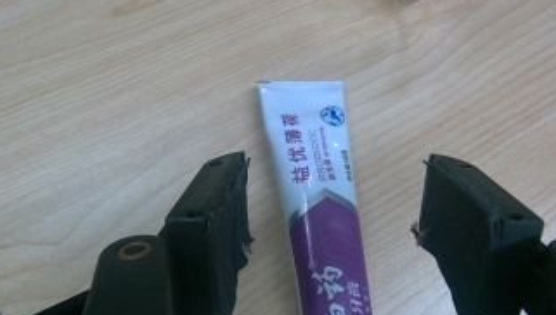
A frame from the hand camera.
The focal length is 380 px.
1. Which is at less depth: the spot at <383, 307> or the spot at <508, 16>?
the spot at <383, 307>
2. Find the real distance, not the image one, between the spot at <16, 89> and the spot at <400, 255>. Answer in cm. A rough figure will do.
around 22 cm
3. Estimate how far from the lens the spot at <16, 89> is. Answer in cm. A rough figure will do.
around 21 cm
